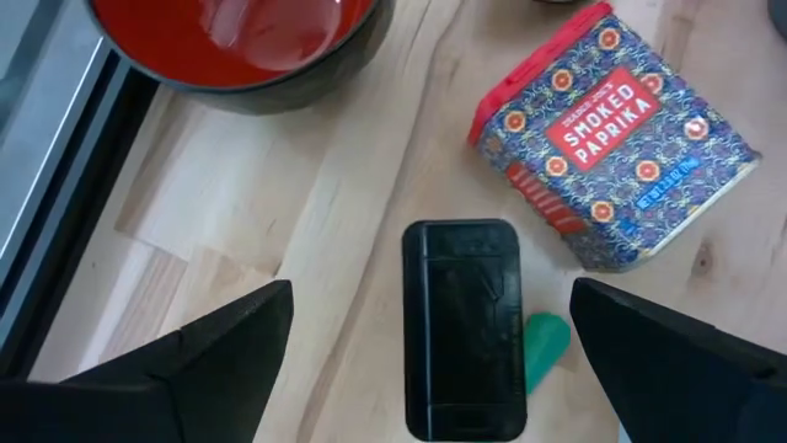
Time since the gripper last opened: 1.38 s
[request] how far is the green spoon handle located at (x=547, y=345) in front of gripper along the direction its pointing
Reply in plain English.
[reply] The approach depth from the fingertips to the green spoon handle located at (x=547, y=345) is about 49 mm.
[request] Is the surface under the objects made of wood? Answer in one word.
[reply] Yes
[request] What is the depth gap between the gripper fingertips and the red bowl located at (x=235, y=38), along the approach direction only? Reply in plain English.
[reply] Along the tool axis, the red bowl located at (x=235, y=38) sits beyond the tool tip by 84 mm.
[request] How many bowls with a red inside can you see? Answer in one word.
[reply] One
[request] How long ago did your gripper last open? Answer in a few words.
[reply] 1.38 s ago
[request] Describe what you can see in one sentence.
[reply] On a light wooden surface, a shiny black rectangular object lies between two dark gripper fingers, with a green object beneath it and a patterned smoked paprika tin and a red-lined bowl nearby.
